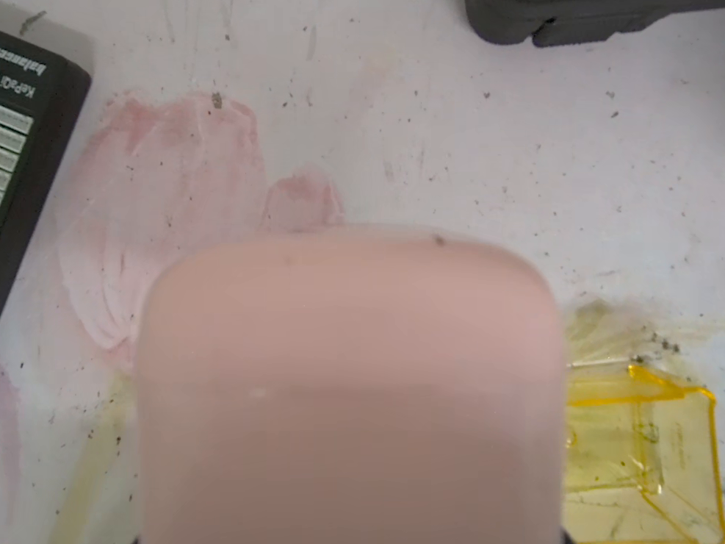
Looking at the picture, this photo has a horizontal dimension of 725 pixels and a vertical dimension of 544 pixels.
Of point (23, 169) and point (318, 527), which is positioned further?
point (23, 169)

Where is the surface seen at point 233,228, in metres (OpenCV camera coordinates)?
(-0.051, -0.017, 0.194)

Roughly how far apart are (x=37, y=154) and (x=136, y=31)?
0.060m

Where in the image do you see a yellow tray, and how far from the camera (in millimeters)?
(640, 459), 197 millimeters

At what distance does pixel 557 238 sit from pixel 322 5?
5.03 inches

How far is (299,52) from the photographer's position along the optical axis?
7.57 inches

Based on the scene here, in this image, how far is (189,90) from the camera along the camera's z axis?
192 millimetres

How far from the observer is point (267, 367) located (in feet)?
0.180

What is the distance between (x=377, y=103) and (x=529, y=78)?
6.2 cm

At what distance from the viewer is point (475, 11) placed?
0.172 m

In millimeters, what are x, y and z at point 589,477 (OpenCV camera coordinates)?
(86, 72, 197)

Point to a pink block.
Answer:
[350, 406]

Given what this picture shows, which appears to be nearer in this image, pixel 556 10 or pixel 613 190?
pixel 556 10

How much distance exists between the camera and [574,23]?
0.541 ft

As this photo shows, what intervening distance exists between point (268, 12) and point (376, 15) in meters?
0.044

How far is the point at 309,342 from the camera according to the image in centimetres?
5.5

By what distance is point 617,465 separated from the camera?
0.647 feet

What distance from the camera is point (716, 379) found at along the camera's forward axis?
0.646 ft

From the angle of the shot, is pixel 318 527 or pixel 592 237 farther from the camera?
pixel 592 237
